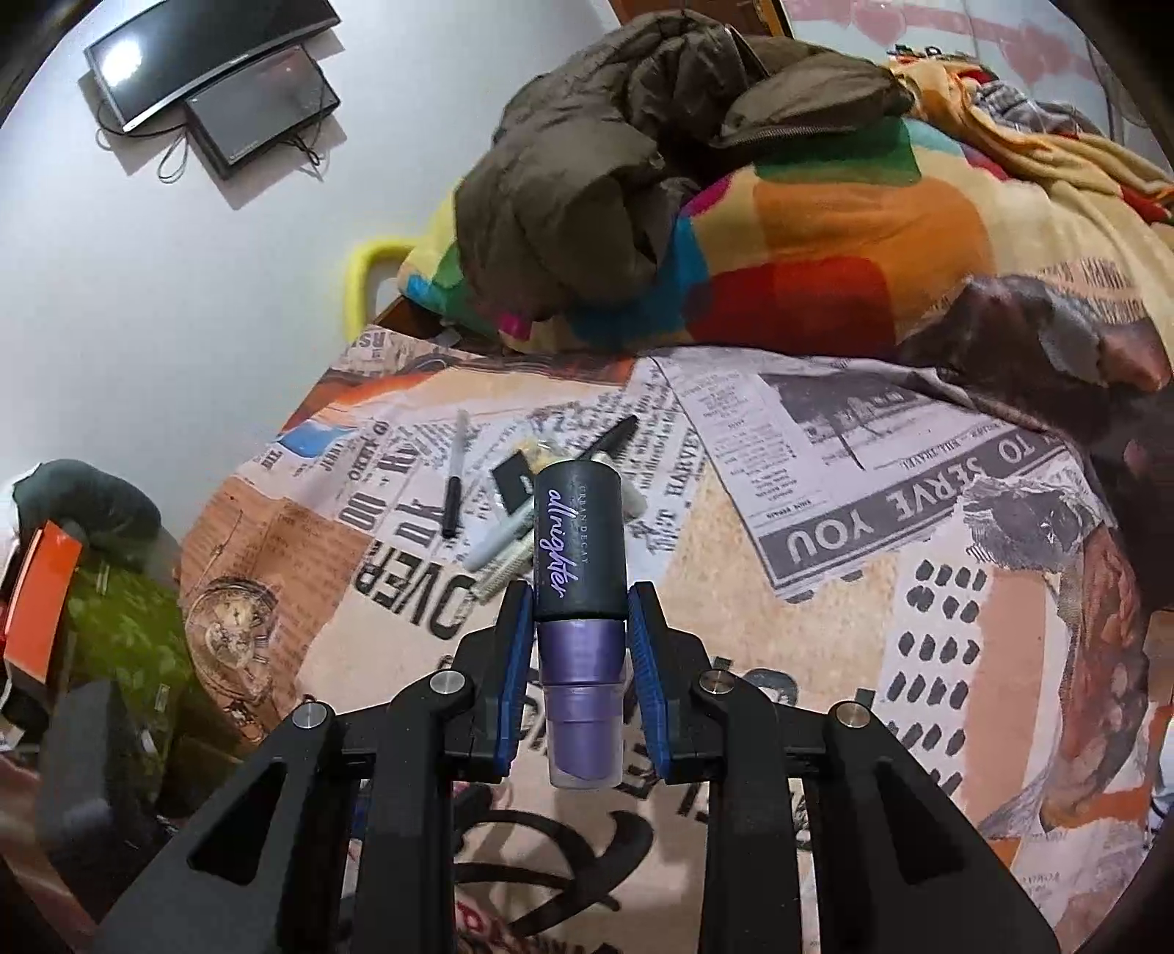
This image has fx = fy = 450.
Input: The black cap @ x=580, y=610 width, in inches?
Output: ~0.9 in
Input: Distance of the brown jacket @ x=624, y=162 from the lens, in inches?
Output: ~9.3 in
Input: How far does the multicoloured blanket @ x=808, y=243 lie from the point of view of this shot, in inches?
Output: ~10.5 in
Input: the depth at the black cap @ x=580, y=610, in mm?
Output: ~106 mm
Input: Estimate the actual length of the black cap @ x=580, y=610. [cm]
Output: ~4.2 cm
